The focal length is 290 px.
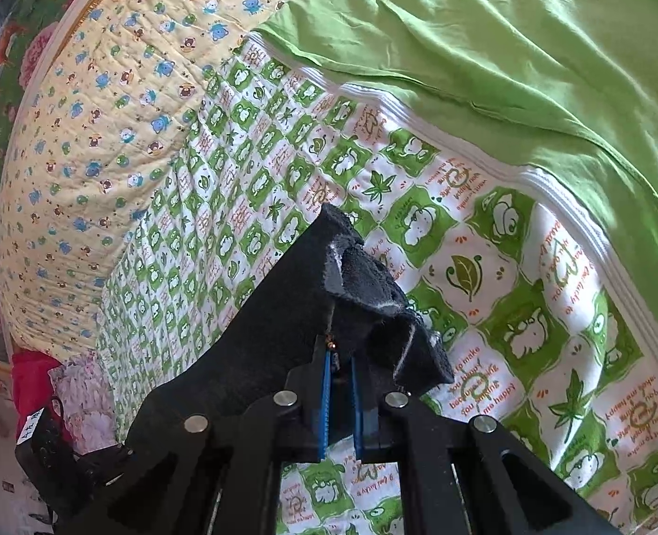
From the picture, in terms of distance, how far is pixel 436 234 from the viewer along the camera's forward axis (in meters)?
0.17

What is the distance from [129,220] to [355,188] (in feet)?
1.73

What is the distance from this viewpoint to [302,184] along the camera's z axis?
268 mm

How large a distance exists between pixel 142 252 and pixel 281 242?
381 mm

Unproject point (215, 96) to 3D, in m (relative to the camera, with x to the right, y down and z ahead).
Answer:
(-0.185, -0.276, 0.381)

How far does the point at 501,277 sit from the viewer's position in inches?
5.25

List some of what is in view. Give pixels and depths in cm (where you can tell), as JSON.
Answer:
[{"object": "yellow bear blanket", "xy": [106, 99]}, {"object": "plain green sheet", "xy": [505, 52], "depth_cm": 14.8}]

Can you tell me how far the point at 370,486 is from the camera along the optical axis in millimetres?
140

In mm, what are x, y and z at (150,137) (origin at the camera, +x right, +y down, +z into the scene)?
(-334, -242, 424)

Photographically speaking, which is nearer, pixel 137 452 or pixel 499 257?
pixel 137 452

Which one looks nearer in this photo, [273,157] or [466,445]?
[466,445]

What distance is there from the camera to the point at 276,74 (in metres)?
0.35

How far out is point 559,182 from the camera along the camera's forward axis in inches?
3.98

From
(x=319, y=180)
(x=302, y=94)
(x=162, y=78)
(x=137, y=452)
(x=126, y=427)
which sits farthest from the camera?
(x=126, y=427)

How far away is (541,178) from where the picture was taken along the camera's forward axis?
0.347ft

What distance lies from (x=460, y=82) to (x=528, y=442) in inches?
9.43

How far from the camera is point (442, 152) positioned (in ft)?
0.60

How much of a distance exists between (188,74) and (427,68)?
424 mm
